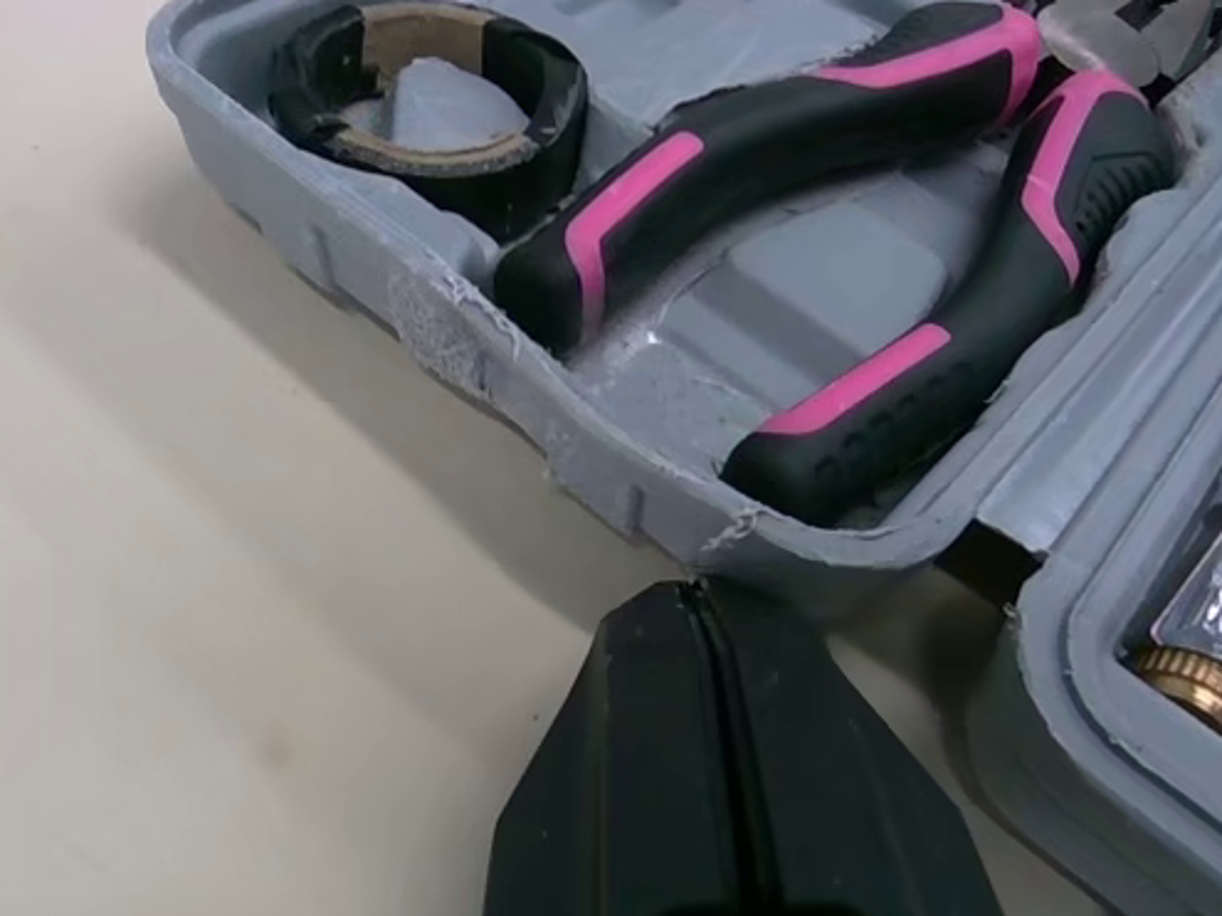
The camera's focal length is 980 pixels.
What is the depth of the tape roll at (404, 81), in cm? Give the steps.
Real size ≈ 4.4 cm
Endpoints: (297, 31), (576, 162)
Size in pixels = √((576 − 297)² + (162 − 31)²) = 308 px
Depth = focal length × real size / size in pixels = 980 × 4.4 / 308 = 14.0 cm
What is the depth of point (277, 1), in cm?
13.4
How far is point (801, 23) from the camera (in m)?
0.153
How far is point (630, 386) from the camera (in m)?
0.122
